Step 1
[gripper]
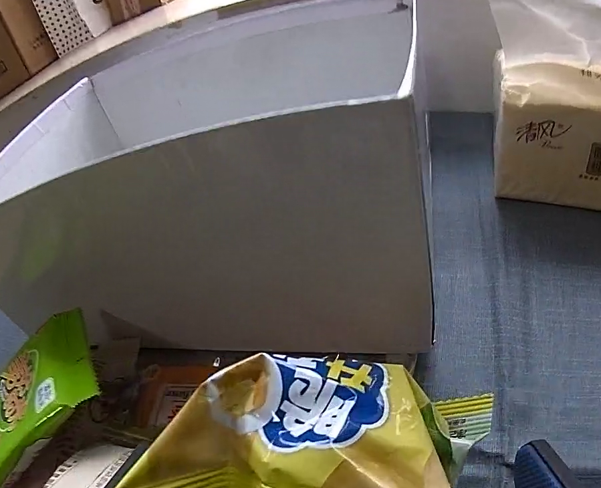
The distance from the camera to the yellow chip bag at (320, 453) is 7.8 cm.
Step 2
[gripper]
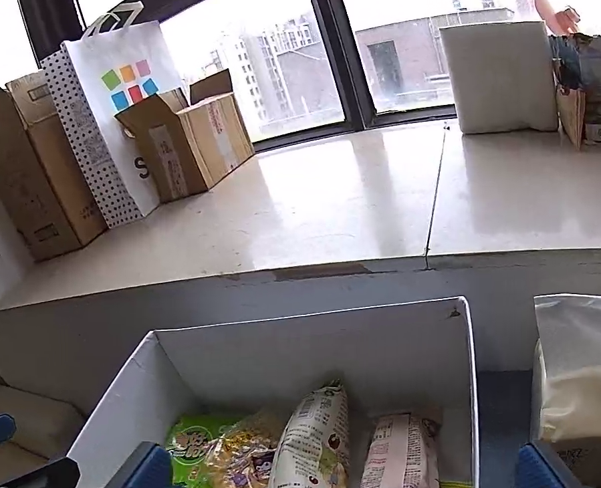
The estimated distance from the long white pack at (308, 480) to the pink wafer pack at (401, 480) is 8.1 cm.
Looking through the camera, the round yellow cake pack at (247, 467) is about 29.7 cm away.
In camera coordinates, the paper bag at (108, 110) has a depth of 72.1 cm.
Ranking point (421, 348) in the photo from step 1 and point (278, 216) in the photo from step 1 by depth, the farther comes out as point (421, 348) in the photo from step 1.
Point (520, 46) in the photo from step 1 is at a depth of 20.7 cm.
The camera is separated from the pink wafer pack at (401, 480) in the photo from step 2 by 19.4 cm.
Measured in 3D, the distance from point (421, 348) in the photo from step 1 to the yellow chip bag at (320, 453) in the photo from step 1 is 11.1 cm.
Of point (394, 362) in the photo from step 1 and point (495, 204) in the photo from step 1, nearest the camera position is point (394, 362) in the photo from step 1.
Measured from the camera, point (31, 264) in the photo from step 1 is 18.3 cm away.
